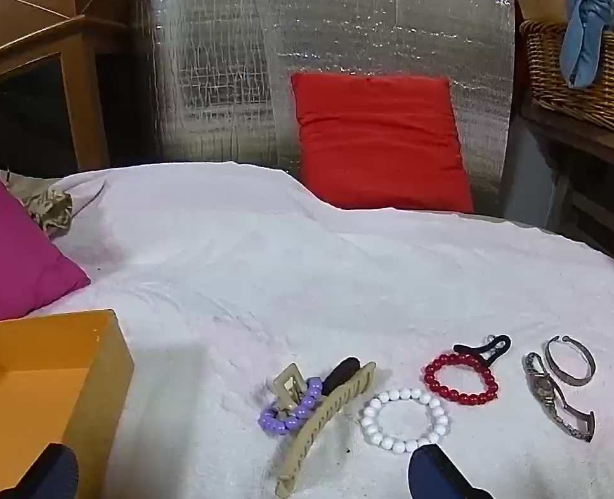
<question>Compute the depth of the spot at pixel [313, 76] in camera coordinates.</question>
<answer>92.9cm.</answer>
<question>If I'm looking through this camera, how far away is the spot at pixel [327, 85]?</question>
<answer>91.9cm.</answer>
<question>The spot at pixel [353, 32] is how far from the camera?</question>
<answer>89.9cm.</answer>
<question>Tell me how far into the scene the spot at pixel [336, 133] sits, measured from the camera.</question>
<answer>87.8cm.</answer>
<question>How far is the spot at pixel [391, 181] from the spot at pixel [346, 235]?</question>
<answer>31.7cm.</answer>
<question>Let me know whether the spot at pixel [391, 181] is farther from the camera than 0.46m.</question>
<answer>Yes.</answer>
